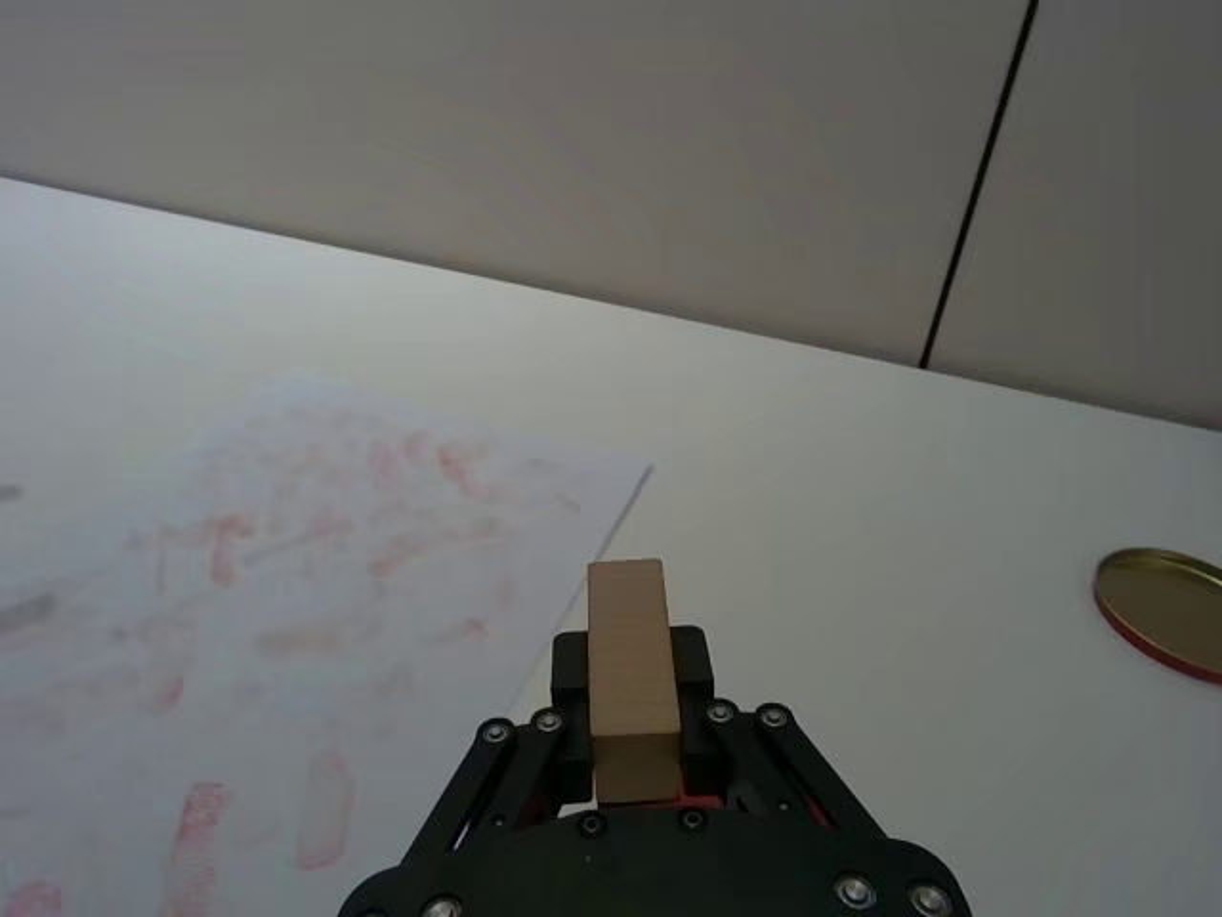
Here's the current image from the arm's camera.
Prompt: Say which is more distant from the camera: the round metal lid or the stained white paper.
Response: the round metal lid

